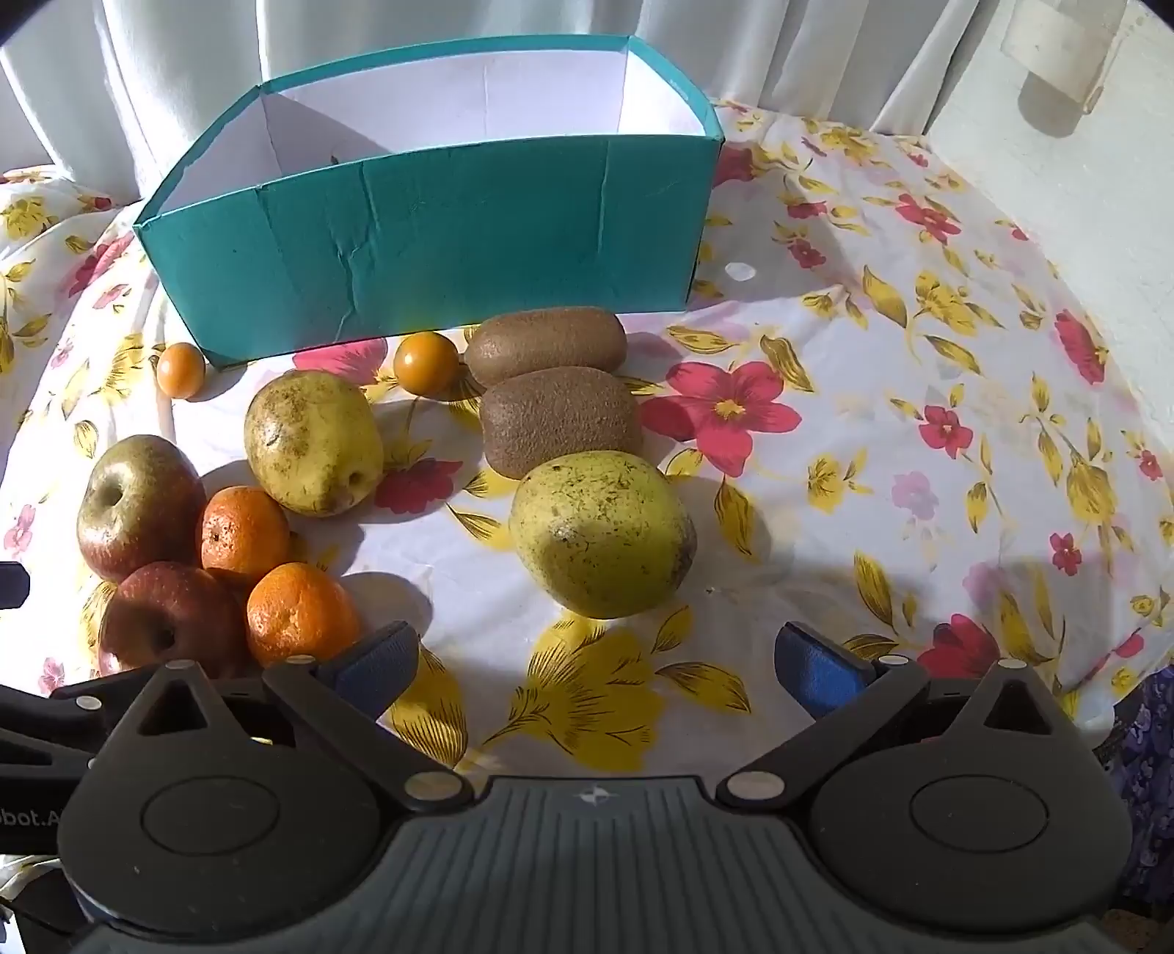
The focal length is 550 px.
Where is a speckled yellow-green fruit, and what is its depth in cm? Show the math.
Location: (601, 531)
Edges: (554, 459), (651, 608)
Size in pixels = √((651 − 554)² + (608 − 459)²) = 178 px
Real size ≈ 5.9 cm
Distance = focal length × real size / size in pixels = 550 × 5.9 / 178 = 18.2 cm
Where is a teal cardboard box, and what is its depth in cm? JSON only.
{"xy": [405, 190], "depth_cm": 19.1}
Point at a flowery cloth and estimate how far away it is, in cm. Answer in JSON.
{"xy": [894, 428], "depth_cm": 26.4}
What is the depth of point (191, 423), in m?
0.238
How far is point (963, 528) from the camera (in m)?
0.238
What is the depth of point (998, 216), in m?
0.406
